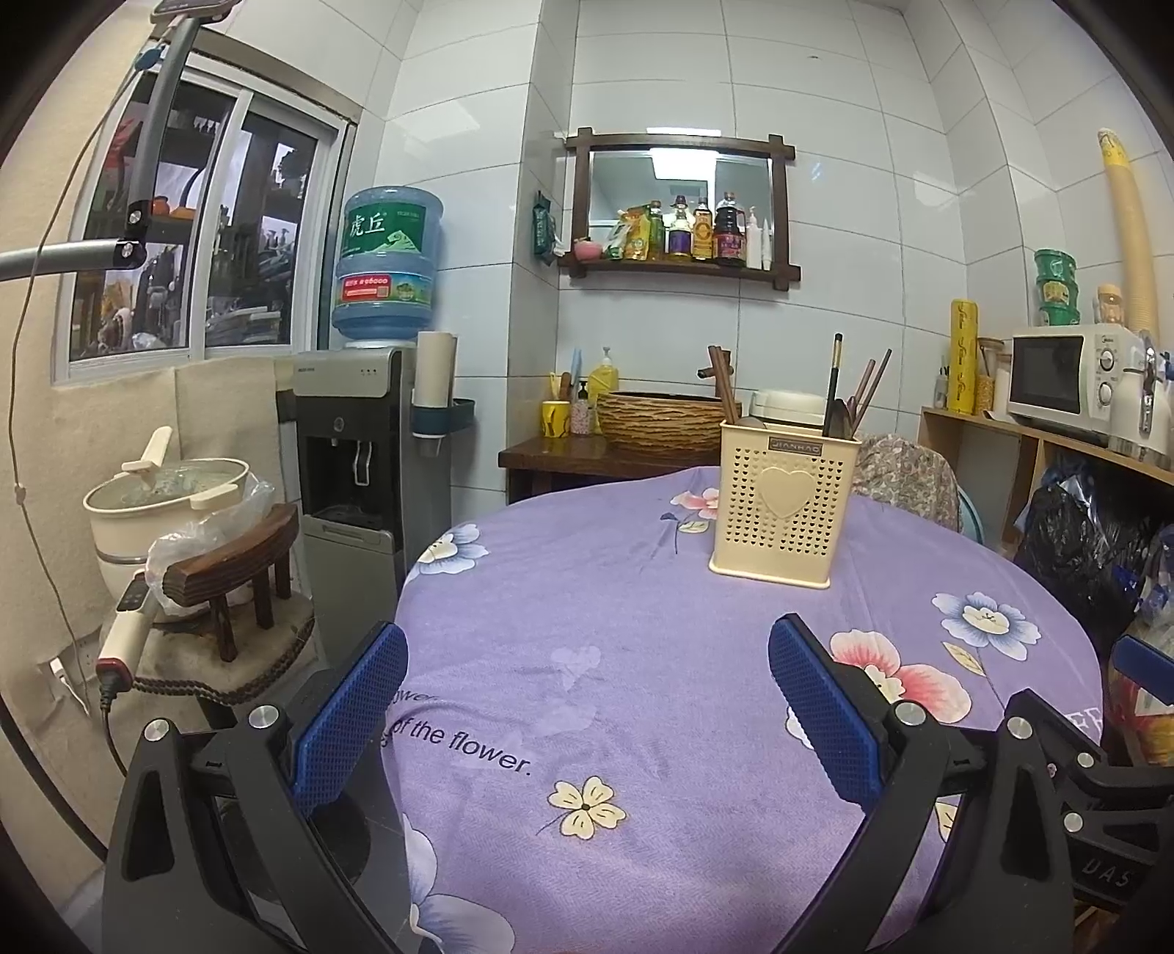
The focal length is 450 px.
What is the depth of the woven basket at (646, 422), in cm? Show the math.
Real span ~ 13.8 cm
Edge pixels: (657, 453), (660, 394)
Span in the image = sqrt((660 - 657)**2 + (453 - 394)**2) = 59 px
Distance = focal length * real span / span in the image = 450 * 13.8 / 59 = 105.3 cm
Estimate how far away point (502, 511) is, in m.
0.59
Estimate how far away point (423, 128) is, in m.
0.96
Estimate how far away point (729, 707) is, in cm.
25.8
